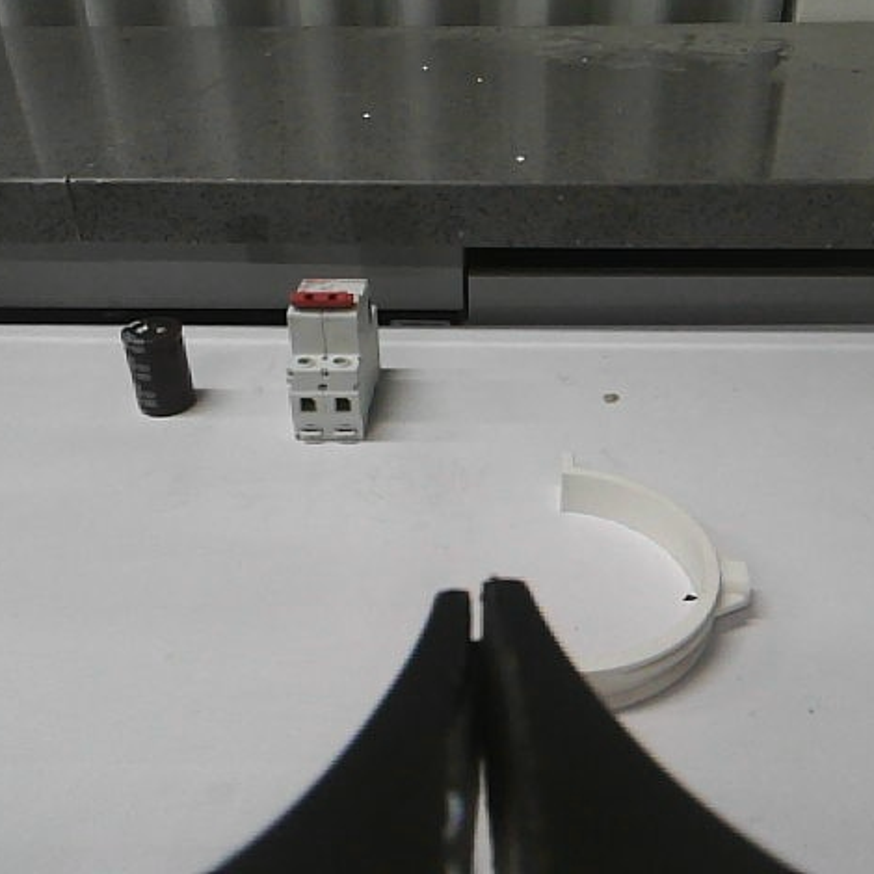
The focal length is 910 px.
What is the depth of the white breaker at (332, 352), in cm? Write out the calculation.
True size ≈ 8.1 cm
Edge pixels: (332, 279), (332, 439)
Size in the image = 439 - 279 = 160 px
Distance from the camera = focal length × true size / size in the image = 910 × 8.1 / 160 = 46.1 cm
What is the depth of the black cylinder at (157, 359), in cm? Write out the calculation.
True size ≈ 5.2 cm
Edge pixels: (147, 318), (171, 414)
Size in the image = √((171 - 147)² + (414 - 318)²) = 99 px
Distance from the camera = focal length × true size / size in the image = 910 × 5.2 / 99 = 47.8 cm
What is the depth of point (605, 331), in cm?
57.5
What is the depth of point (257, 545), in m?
0.401
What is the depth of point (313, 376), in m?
0.451
